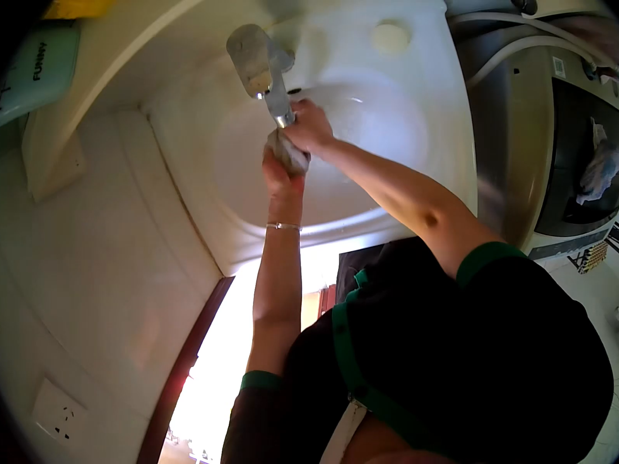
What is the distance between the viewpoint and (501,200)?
39.9 cm

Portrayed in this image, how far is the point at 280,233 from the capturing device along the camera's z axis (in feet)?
1.288

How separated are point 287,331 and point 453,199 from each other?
0.292 metres

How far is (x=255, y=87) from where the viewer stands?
7.69 inches

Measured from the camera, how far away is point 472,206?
1.291ft

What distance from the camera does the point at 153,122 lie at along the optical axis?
0.379 m

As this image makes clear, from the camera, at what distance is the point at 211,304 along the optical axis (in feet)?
1.610

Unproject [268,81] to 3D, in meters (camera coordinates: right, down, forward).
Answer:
(-0.042, -0.144, 0.192)

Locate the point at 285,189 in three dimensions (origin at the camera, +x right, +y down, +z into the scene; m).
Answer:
(-0.041, -0.071, 0.398)

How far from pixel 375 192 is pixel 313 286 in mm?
1428

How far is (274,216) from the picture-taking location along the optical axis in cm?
39.9

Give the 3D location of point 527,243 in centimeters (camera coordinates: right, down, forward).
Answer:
(45.3, 2.1, 34.0)

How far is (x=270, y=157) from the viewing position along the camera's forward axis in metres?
0.400

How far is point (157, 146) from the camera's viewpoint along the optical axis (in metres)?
0.403

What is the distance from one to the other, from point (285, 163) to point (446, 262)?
0.997ft

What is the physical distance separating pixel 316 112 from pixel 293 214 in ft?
0.627
